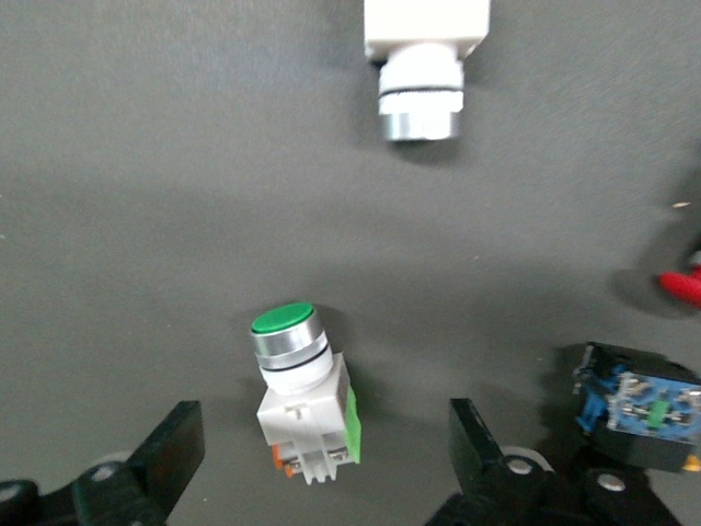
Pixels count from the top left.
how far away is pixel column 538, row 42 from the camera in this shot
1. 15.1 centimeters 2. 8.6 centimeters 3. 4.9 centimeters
1

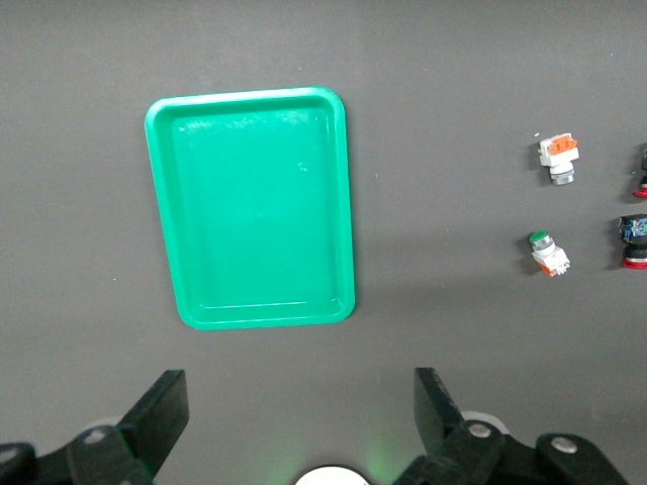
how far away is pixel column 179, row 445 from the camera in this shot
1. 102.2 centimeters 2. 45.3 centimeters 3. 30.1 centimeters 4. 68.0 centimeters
4

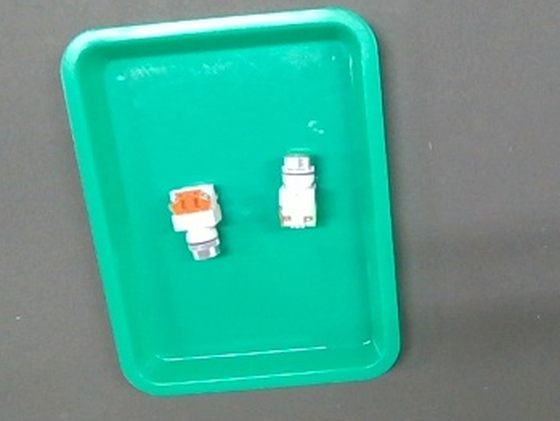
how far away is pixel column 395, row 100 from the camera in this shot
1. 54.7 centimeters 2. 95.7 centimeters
1

